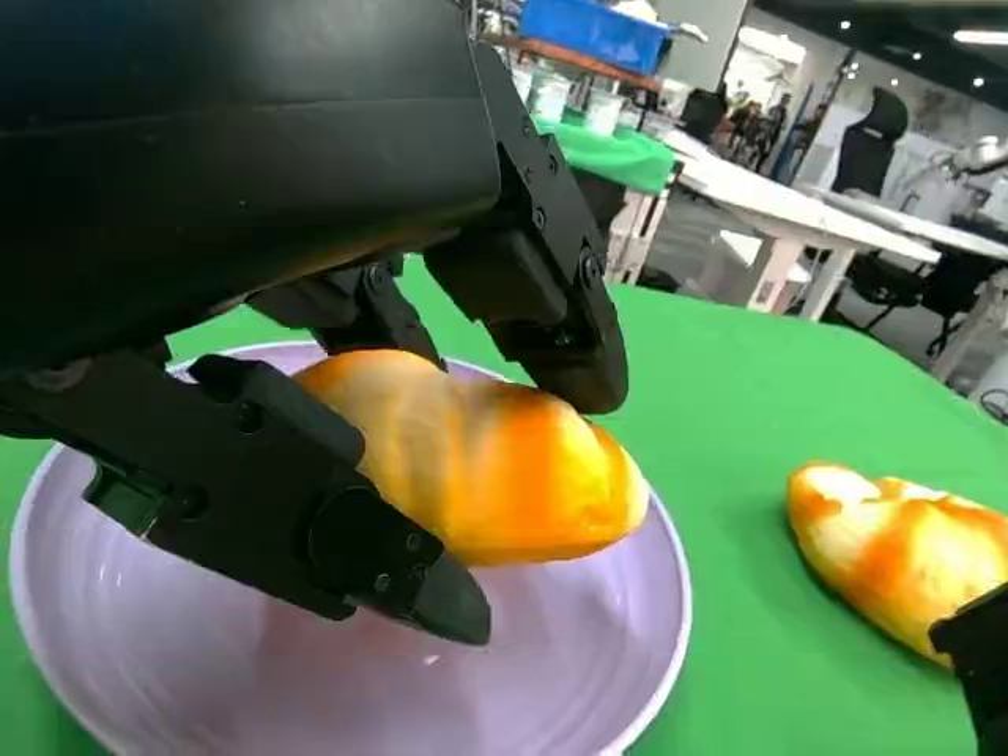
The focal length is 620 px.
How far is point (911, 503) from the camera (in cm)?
24.7
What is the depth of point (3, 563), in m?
0.179
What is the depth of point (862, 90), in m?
4.538
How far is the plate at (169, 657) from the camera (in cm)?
15.0
